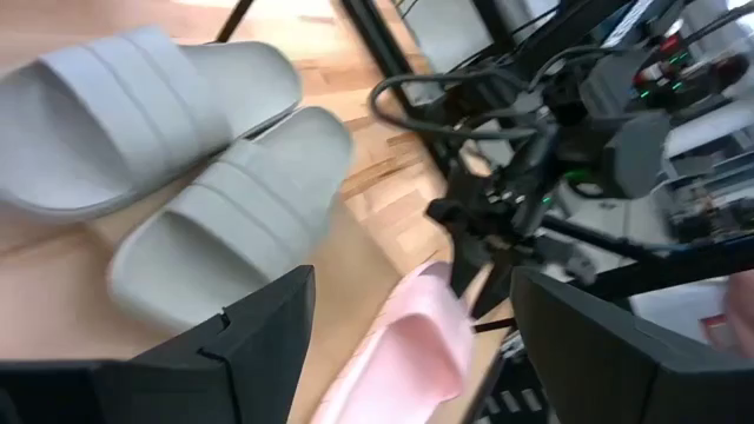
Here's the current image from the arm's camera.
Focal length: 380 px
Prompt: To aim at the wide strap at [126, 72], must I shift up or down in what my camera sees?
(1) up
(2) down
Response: 1

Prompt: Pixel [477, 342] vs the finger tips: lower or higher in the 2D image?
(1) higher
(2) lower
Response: 2

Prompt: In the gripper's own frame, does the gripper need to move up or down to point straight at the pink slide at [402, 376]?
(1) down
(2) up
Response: 1

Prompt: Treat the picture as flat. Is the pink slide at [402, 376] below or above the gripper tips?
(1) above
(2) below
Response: 2

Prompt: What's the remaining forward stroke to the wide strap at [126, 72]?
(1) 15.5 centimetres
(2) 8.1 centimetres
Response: 1

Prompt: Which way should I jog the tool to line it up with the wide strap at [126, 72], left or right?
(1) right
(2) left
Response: 2

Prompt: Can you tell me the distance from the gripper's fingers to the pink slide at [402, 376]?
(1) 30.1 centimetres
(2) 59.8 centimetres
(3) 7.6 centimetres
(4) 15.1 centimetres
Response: 1

